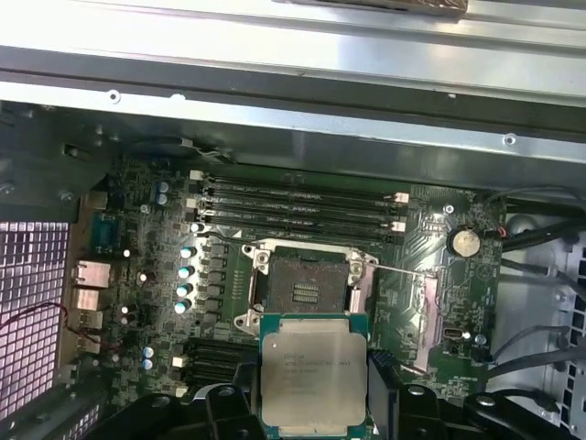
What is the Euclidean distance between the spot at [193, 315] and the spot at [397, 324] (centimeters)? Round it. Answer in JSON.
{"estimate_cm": 16}
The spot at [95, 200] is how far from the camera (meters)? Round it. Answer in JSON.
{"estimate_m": 0.25}
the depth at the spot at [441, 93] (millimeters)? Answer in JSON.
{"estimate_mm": 123}
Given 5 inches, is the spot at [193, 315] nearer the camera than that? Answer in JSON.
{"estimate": false}
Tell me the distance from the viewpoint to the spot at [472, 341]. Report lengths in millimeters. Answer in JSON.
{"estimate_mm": 274}
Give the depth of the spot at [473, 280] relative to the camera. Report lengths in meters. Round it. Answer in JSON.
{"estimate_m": 0.27}
